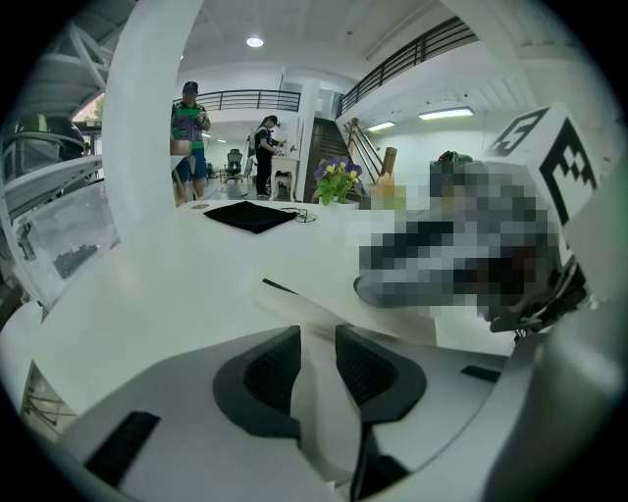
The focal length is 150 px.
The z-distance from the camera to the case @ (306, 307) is 13 cm.
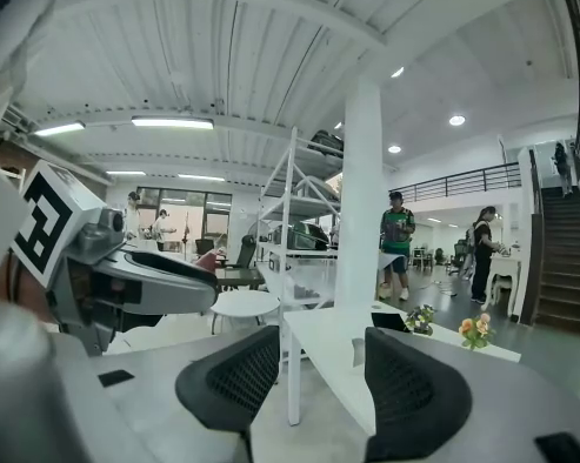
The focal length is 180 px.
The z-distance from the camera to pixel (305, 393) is 98 cm.
